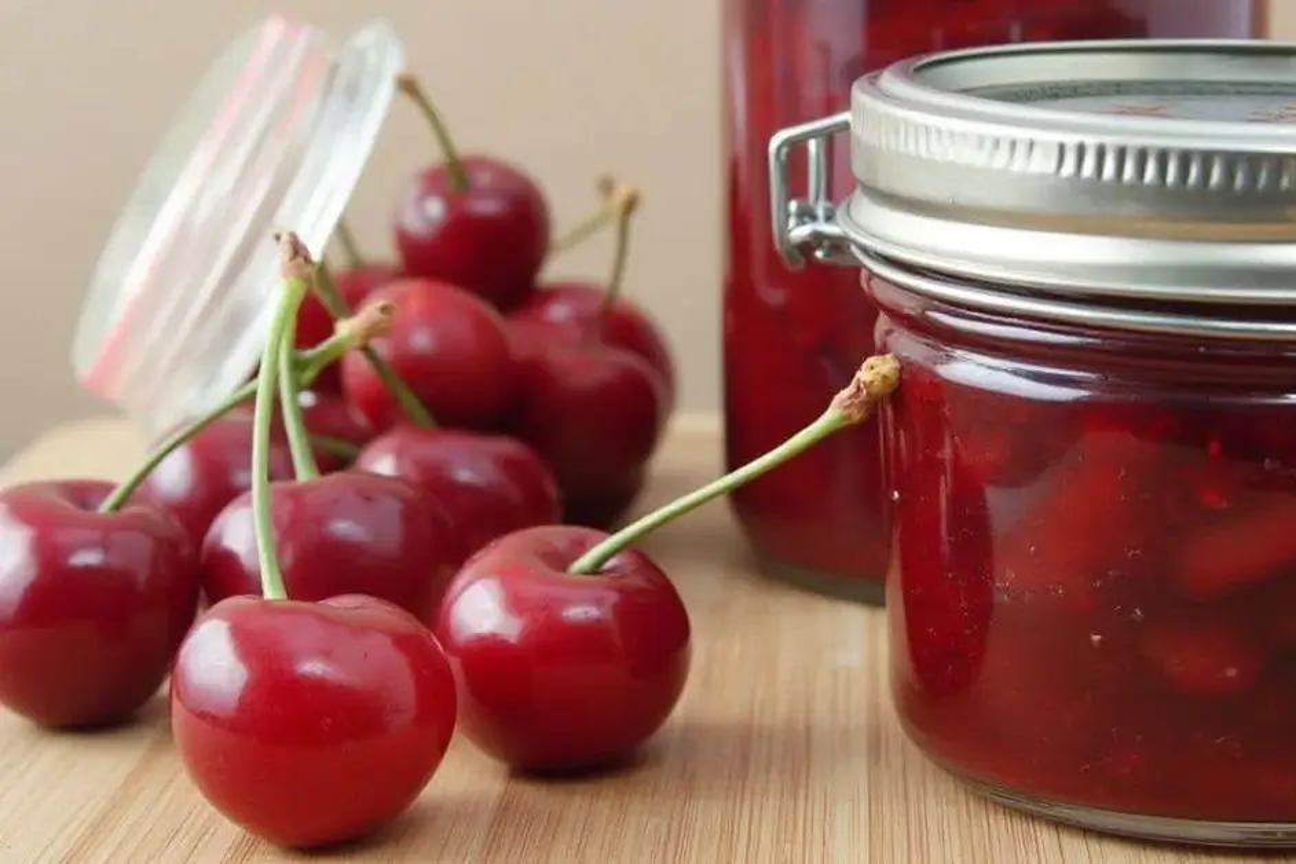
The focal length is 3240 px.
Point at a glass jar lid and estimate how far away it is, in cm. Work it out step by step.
Position in the image: (229, 215)
Edges: (116, 403), (377, 24)
Apparent span = sqrt((377 - 116)^2 + (403 - 24)^2) = 460 px
True span: about 6.1 cm
Depth = focal length * true span / apparent span = 3240 * 6.1 / 460 = 43.0 cm
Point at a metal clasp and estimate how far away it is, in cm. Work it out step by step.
Position in the image: (811, 208)
Edges: (804, 124), (806, 262)
Apparent span = sqrt((806 - 804)^2 + (262 - 124)^2) = 138 px
True span: about 1.6 cm
Depth = focal length * true span / apparent span = 3240 * 1.6 / 138 = 37.6 cm
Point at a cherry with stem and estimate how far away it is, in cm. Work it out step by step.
Position in the image: (304, 681)
Edges: (284, 235), (324, 845)
Apparent span = sqrt((324 - 284)^2 + (845 - 235)^2) = 611 px
True span: about 6.4 cm
Depth = focal length * true span / apparent span = 3240 * 6.4 / 611 = 33.9 cm
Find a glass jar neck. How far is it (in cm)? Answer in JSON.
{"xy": [1255, 355], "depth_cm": 32.3}
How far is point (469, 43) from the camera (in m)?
0.571
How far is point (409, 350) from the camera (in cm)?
42.7
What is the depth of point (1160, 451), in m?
0.328
